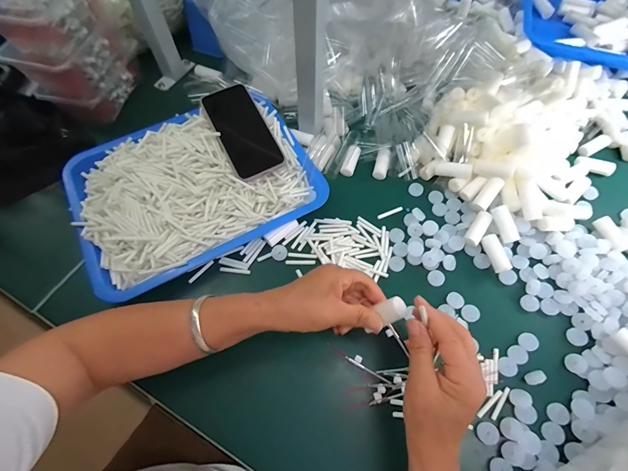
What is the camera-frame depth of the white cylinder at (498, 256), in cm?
42.1
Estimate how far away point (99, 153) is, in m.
0.421
